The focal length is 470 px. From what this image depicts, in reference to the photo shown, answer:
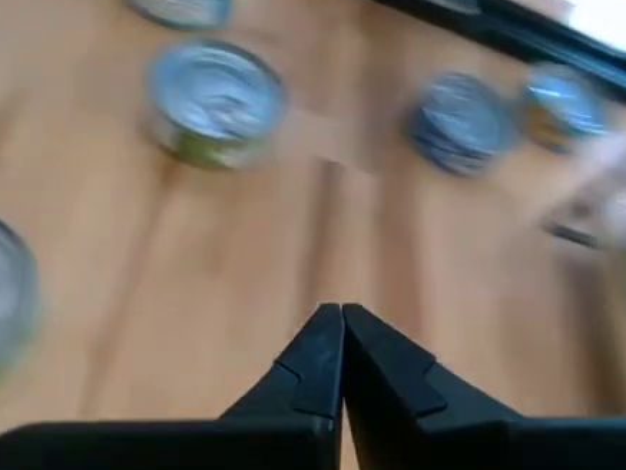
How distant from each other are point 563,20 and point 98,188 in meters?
0.514

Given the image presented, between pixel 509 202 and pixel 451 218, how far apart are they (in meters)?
0.065

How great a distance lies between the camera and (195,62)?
29.0cm

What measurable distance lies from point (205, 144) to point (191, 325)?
107 mm

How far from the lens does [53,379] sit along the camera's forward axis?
0.211 meters

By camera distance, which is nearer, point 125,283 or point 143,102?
point 125,283

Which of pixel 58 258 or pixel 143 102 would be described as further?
pixel 143 102

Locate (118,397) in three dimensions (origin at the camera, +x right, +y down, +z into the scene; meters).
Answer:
(-0.093, 0.077, 0.217)

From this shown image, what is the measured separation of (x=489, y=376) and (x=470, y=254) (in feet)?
0.287

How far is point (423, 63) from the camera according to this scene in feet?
1.418

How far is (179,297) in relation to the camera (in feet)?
0.821

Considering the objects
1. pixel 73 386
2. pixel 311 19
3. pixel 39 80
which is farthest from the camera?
pixel 311 19

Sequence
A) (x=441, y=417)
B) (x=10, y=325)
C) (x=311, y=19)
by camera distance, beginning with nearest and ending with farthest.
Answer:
1. (x=441, y=417)
2. (x=10, y=325)
3. (x=311, y=19)

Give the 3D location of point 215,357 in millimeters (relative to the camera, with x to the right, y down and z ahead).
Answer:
(-51, 64, 241)

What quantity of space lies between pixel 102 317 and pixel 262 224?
107 mm

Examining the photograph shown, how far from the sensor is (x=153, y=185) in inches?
10.92

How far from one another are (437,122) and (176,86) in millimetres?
188

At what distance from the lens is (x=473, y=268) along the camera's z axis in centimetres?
33.3

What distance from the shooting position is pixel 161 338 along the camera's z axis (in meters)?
0.237

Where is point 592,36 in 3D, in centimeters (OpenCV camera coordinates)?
(30.8, -21.9, 52.0)

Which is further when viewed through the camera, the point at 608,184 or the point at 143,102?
the point at 608,184

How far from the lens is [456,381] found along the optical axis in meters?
0.069

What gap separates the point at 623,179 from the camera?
452mm
